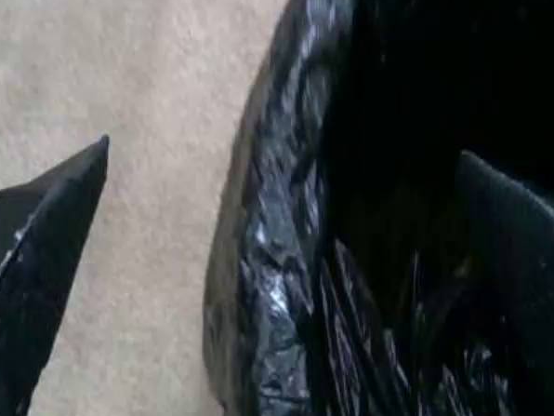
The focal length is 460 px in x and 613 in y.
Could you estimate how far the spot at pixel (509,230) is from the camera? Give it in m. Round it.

0.10 m

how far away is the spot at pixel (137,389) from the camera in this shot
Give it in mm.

324 mm

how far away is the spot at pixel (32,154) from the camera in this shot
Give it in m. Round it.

0.35 m

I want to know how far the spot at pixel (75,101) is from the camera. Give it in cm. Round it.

37 cm

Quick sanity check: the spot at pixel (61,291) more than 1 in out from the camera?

yes

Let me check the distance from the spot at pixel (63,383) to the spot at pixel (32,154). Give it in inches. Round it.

5 in

